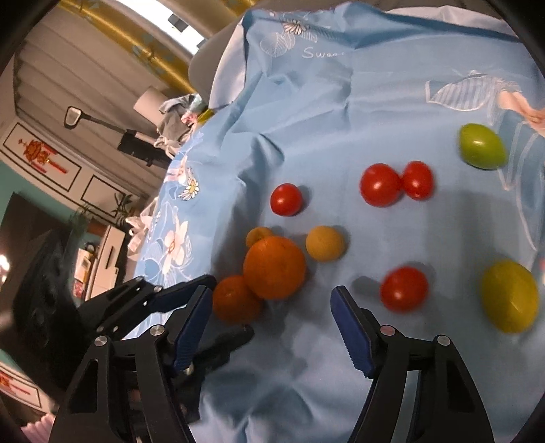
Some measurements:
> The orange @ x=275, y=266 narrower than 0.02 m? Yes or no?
no
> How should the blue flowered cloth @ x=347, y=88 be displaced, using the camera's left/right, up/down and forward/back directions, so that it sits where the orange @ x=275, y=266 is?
left 0.086 m, down 0.191 m, back 0.054 m
